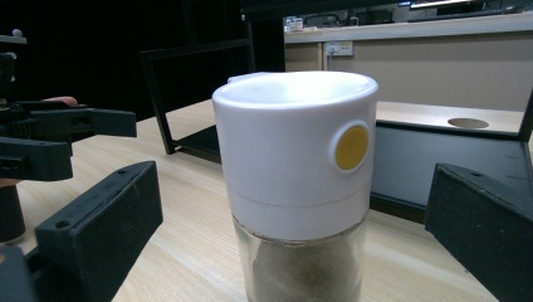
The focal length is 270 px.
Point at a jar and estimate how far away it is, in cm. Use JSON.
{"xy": [296, 183], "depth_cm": 9.1}
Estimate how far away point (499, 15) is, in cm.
121.5
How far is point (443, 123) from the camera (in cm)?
43.3
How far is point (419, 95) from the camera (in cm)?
149.9
